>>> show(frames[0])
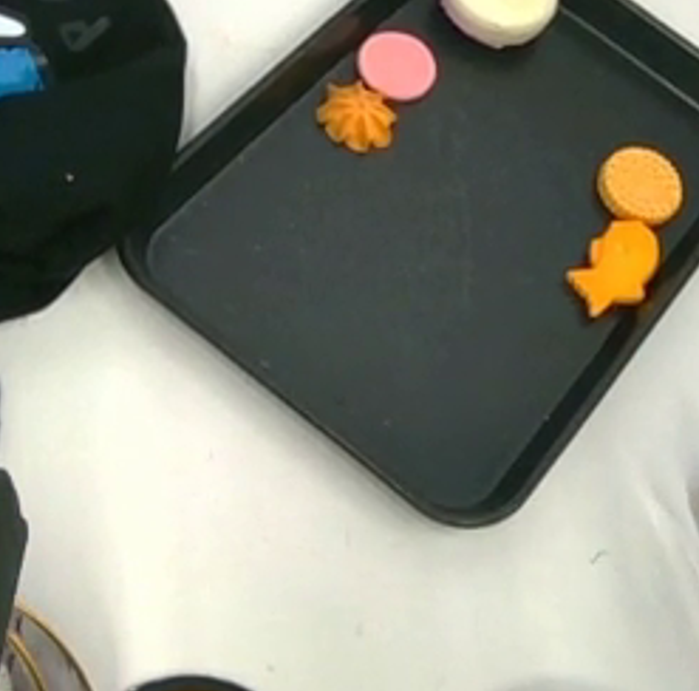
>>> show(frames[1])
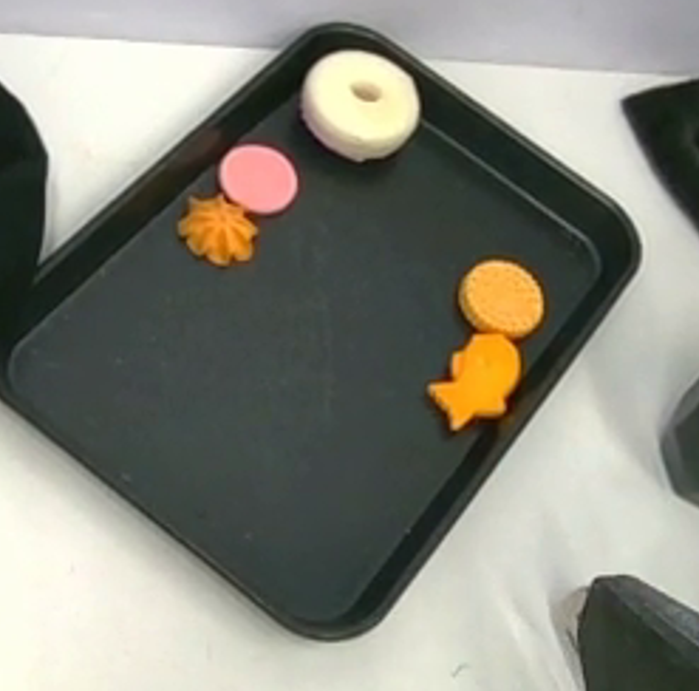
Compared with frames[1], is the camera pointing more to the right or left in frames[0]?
left
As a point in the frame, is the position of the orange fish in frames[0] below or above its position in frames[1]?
above
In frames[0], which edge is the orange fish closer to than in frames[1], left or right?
right
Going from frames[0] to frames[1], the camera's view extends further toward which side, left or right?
right
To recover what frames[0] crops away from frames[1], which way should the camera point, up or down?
up
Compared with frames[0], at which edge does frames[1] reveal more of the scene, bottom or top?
top
